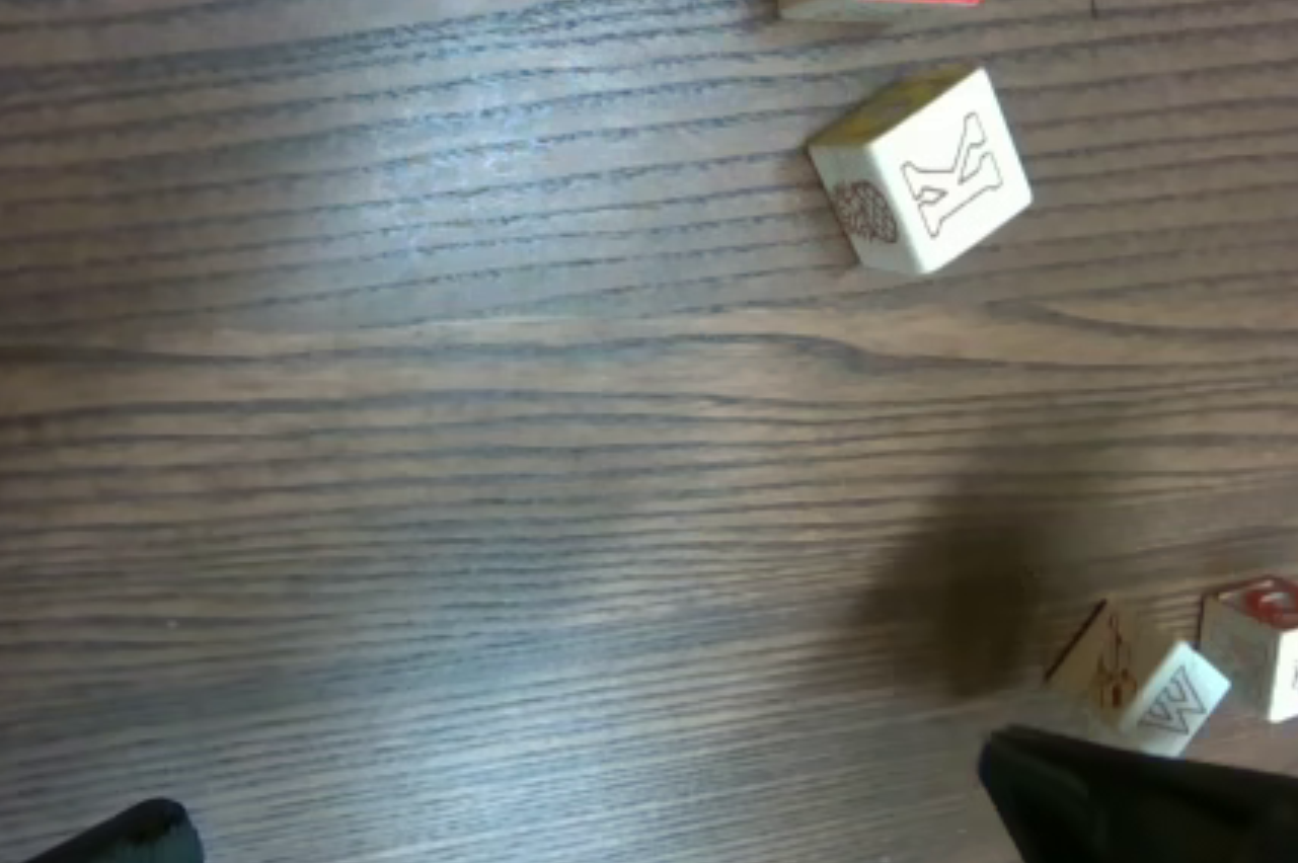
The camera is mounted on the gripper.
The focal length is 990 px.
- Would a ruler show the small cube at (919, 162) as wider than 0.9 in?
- yep
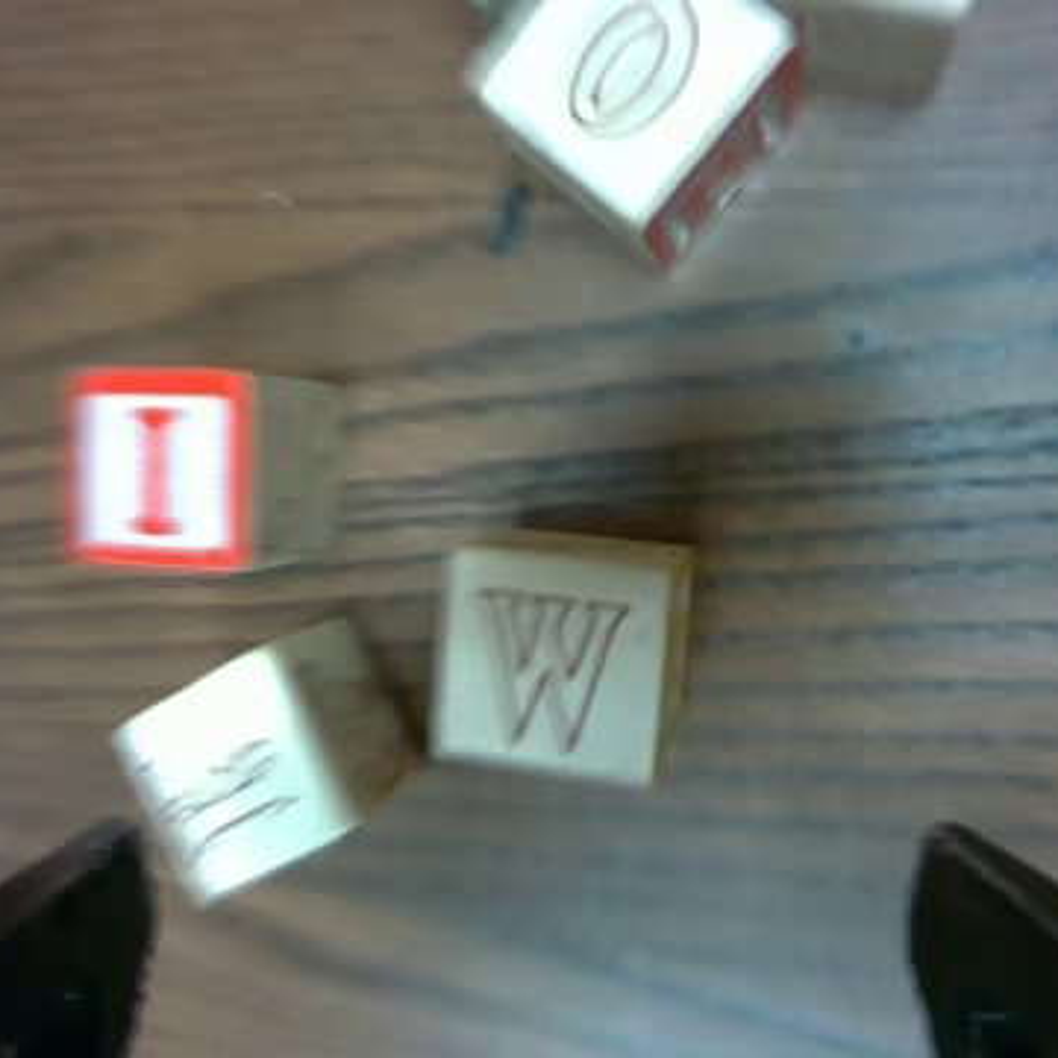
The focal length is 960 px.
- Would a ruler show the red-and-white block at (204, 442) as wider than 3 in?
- nope
